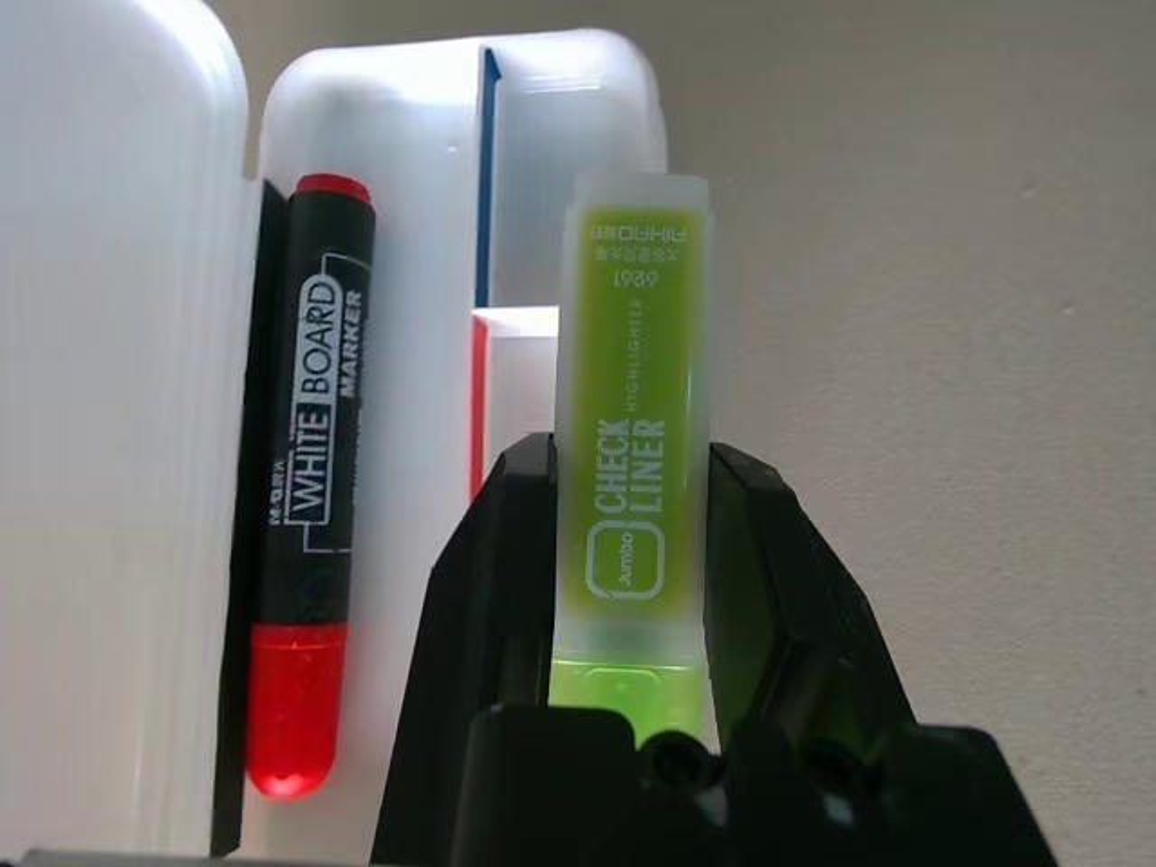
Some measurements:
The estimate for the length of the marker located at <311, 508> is 12.6 cm.
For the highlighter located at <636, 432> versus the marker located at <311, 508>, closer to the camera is the highlighter.
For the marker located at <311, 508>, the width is 1.6 cm.
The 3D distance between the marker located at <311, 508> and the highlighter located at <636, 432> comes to 7.1 cm.
